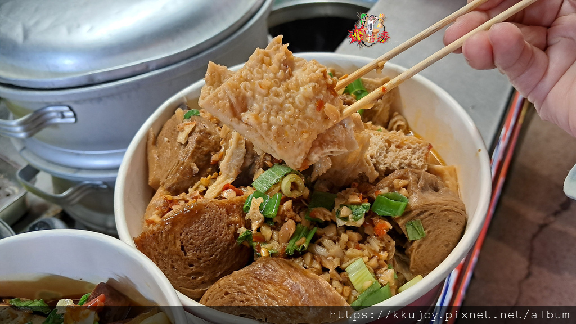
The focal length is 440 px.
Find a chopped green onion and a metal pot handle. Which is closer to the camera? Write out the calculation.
Chopped green onion: pixel (372, 296), depth ≈ 18.9 cm
Metal pot handle: pixel (63, 196), depth ≈ 31.0 cm
Comparison: 18.9 < 31.0
Answer: chopped green onion
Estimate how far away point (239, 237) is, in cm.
20.7
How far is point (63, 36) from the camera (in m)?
0.265
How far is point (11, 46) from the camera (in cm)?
26.9
